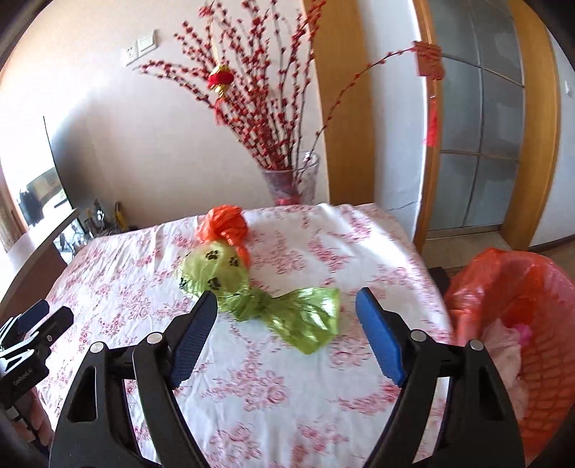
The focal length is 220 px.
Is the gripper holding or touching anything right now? No, the gripper appears to be open and empty.
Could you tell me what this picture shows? Black gripper fingers reach toward a table with a floral covering, where crumpled green and orange items lie in front of a vase of red-budded branches, with a red basket off to the right.
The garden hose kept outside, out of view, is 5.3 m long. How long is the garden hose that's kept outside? The garden hose is 5.3 m long.
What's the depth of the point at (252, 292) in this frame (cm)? 20.4
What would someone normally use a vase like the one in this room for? It is normally used to hold and display flowers or branches.
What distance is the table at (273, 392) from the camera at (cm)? 14.3
